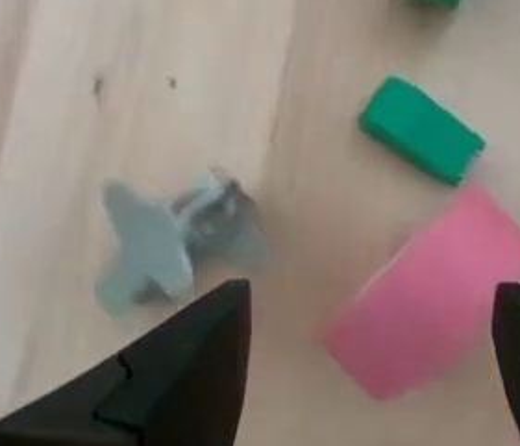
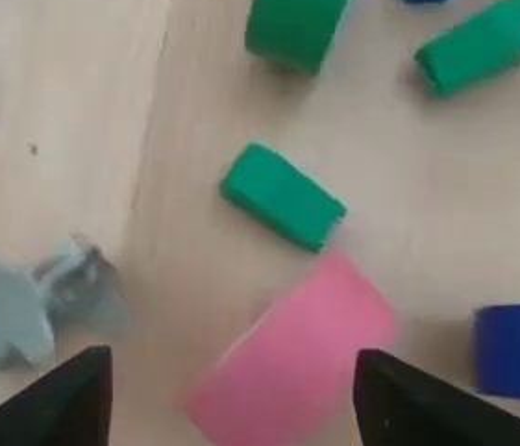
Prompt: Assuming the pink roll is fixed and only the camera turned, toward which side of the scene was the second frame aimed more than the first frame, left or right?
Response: right

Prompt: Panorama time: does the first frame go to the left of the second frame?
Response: yes

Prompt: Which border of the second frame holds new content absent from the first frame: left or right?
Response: right

